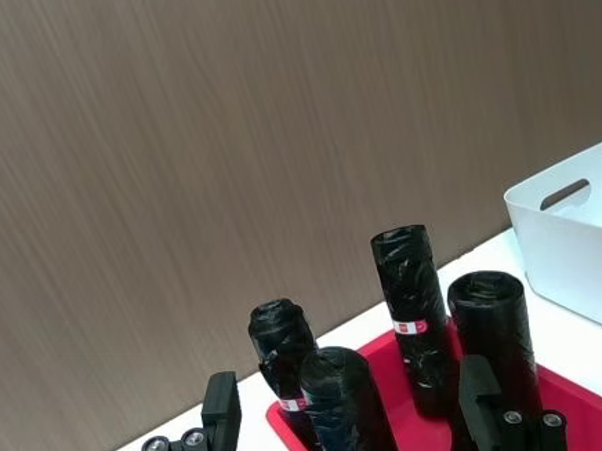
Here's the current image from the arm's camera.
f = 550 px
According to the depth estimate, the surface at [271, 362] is 0.374 m from the camera.
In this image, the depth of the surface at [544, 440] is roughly 0.151 m.
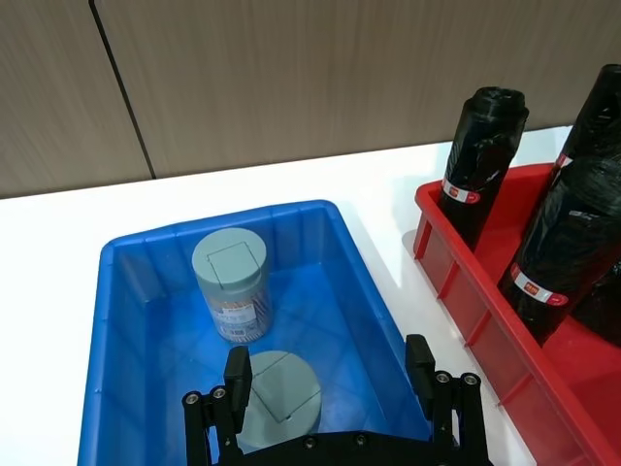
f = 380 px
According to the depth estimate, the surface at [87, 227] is 0.389 m from the camera.
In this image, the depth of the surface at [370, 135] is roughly 0.482 m.
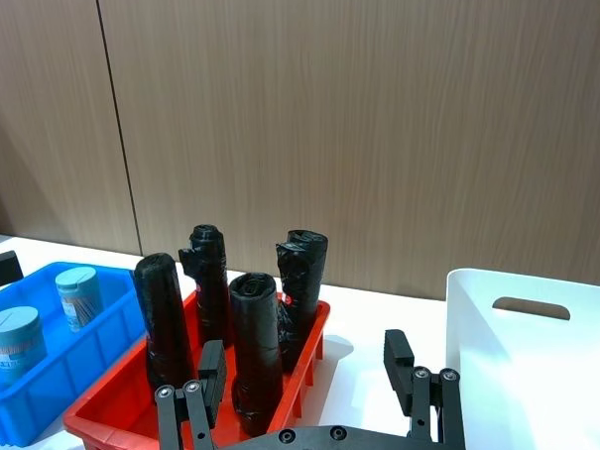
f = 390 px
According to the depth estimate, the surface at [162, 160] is 0.669 m from the camera.
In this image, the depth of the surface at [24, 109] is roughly 0.714 m.
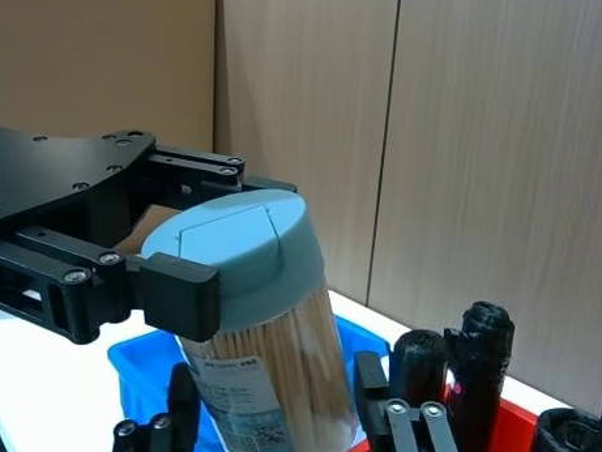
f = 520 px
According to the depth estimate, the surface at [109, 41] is 0.791 m from the camera.
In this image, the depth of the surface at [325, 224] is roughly 0.826 m.
